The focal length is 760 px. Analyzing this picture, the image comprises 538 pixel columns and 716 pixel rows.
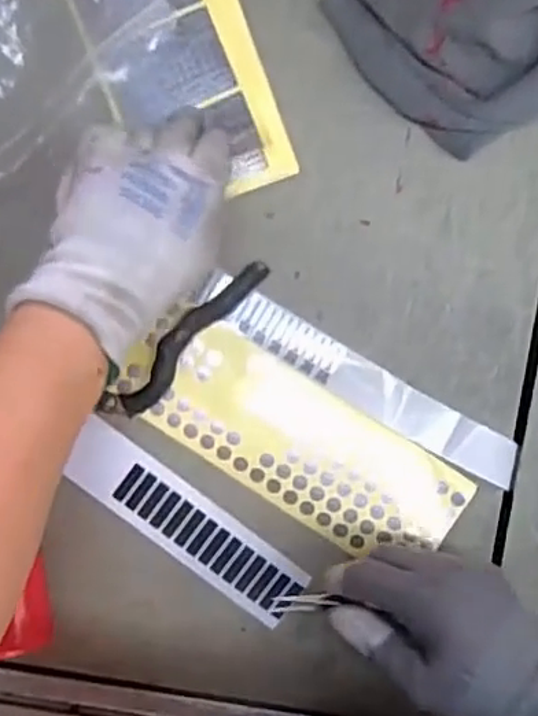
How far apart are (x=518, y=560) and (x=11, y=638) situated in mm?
326

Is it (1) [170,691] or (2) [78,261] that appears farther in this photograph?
(1) [170,691]

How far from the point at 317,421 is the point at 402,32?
243 millimetres

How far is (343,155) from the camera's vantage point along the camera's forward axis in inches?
19.05

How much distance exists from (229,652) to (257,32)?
402 millimetres

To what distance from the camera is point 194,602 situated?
0.517 metres

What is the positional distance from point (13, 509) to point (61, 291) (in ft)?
0.363

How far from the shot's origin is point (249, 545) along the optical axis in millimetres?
497

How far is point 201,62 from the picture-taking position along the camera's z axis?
1.577 feet

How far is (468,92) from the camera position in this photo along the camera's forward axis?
1.494 feet

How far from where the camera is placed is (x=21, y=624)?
1.575ft

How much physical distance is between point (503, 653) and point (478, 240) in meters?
0.246

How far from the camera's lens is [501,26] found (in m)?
0.438

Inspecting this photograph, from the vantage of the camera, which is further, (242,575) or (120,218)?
(242,575)

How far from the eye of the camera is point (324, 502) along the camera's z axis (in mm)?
489

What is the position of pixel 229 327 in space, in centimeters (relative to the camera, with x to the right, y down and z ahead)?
(-2.5, -1.9, 49.6)

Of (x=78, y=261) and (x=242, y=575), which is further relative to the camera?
(x=242, y=575)

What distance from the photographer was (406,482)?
486 millimetres

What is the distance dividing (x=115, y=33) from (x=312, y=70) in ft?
0.396

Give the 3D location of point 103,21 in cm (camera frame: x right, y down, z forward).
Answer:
(-9.9, -20.3, 47.9)

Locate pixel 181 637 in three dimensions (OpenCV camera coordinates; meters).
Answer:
(-0.059, 0.191, 0.512)
